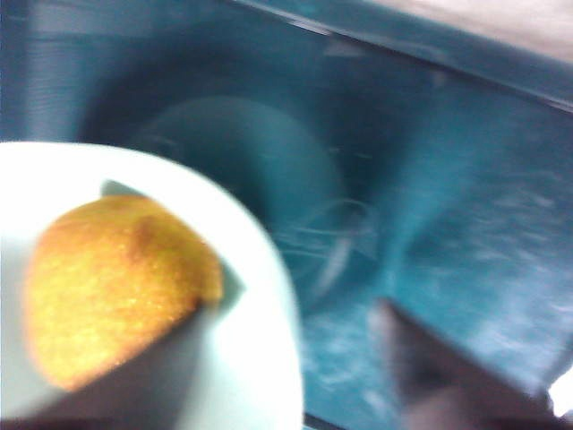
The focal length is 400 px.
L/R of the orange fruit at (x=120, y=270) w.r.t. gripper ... left
